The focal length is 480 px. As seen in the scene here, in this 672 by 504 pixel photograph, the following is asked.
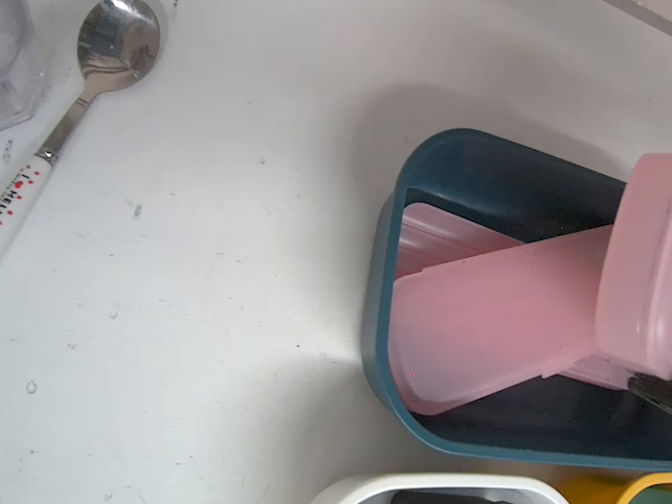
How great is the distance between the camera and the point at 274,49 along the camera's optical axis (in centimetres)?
32.0

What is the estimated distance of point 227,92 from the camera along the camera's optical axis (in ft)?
1.01

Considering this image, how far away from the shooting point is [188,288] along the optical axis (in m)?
0.28

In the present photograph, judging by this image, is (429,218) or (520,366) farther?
(429,218)

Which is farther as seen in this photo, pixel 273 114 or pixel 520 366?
pixel 273 114

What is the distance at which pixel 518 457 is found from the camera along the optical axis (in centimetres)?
24.0

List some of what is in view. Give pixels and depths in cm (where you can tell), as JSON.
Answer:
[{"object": "blue tub", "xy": [505, 176], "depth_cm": 29.9}, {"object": "white tub", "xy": [444, 484]}]

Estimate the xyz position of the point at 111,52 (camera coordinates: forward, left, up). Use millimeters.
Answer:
(277, 113, 97)

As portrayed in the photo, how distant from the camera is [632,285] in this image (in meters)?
0.13

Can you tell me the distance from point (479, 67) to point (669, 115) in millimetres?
205

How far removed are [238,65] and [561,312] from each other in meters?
0.25

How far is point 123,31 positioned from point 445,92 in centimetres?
20.3

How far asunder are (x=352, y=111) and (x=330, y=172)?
1.75 inches

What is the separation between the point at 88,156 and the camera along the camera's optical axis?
28.1 cm

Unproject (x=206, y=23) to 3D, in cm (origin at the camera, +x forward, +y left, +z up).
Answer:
(31.2, 7.5, 12.9)

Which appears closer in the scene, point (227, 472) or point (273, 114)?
point (227, 472)

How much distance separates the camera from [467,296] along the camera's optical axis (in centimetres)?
27.8

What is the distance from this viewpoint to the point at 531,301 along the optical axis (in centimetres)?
28.8
